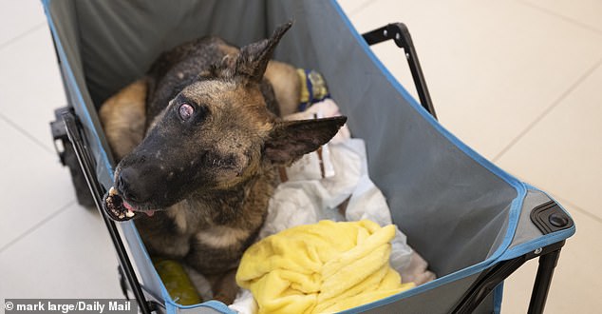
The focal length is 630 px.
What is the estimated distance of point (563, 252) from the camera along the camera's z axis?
80.3 inches

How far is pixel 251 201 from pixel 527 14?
5.90 feet

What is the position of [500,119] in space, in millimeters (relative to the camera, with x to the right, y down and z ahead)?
(767, -144, 2426)

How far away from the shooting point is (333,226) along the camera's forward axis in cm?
164

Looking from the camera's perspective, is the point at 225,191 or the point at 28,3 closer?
the point at 225,191

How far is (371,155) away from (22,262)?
114 cm

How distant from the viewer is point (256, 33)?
2.20 metres

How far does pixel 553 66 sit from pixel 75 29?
187cm

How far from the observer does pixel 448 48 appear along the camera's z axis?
8.78ft

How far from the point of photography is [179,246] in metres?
1.68

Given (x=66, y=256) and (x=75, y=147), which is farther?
(x=66, y=256)

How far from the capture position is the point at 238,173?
4.37 feet

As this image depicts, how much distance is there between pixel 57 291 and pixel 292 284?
33.1 inches

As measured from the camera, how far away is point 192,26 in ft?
6.95

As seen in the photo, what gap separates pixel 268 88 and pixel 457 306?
903mm

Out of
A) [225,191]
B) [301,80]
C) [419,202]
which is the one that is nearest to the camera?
[225,191]

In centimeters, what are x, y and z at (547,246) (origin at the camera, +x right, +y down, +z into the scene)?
(44, 16, 114)

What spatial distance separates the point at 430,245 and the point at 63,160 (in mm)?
1130

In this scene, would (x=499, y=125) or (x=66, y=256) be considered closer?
(x=66, y=256)

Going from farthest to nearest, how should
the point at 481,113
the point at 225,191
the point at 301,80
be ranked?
the point at 481,113 → the point at 301,80 → the point at 225,191

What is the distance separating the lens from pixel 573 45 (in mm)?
2695

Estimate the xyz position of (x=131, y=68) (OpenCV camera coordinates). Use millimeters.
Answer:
(-555, -291, 2070)

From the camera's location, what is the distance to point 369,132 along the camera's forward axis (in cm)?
188
